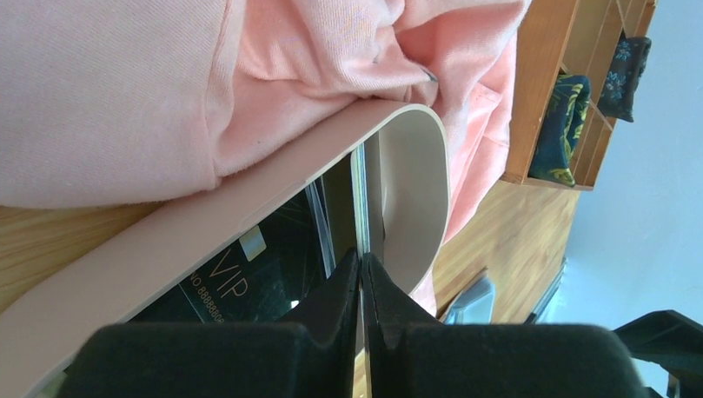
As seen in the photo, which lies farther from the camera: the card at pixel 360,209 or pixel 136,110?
The card at pixel 360,209.
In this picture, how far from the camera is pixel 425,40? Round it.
It's roughly 16 cm from the lens.
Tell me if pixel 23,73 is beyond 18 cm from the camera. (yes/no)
No.
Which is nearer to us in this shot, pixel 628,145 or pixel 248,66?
Going with pixel 248,66.
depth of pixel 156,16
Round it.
It's 9 cm away.
